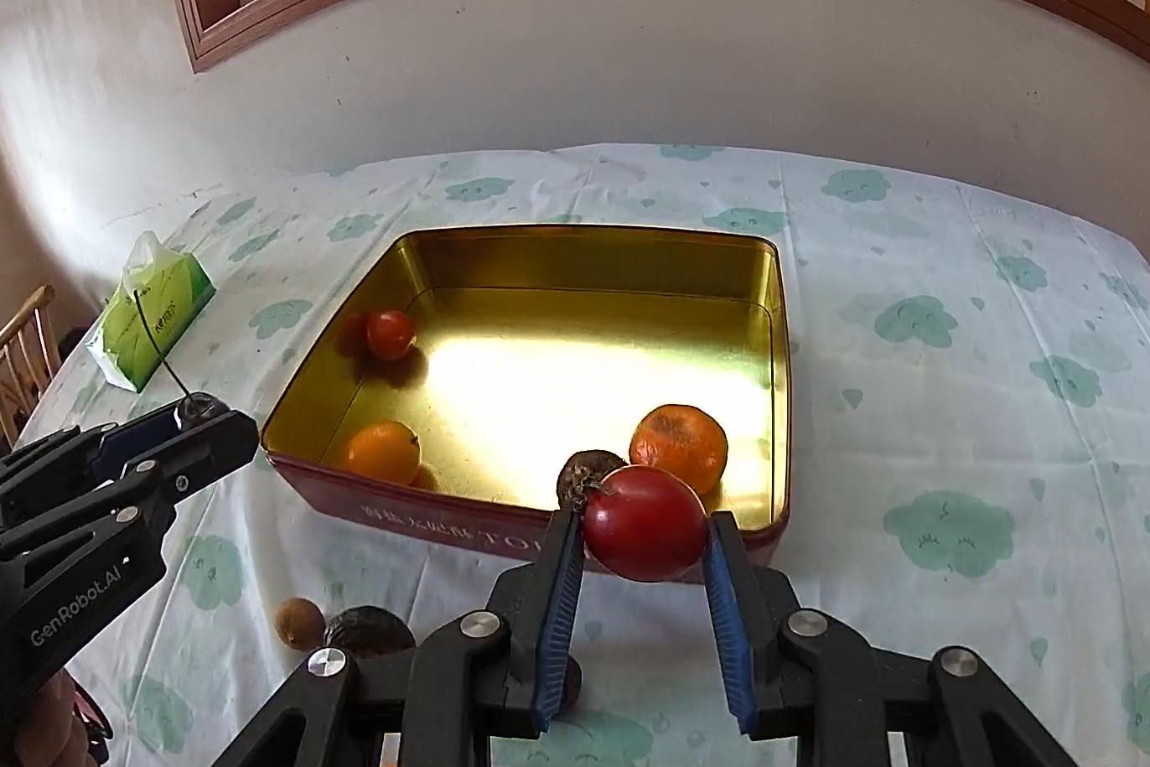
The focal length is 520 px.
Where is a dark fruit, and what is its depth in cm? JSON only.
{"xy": [585, 467], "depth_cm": 21.1}
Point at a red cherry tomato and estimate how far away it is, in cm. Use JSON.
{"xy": [645, 527], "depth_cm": 10.7}
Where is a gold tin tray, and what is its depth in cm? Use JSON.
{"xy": [548, 334], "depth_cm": 29.8}
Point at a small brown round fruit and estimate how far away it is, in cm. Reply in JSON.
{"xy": [301, 625], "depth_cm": 16.7}
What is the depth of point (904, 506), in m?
0.214
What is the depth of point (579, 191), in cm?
40.9
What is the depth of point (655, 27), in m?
0.466
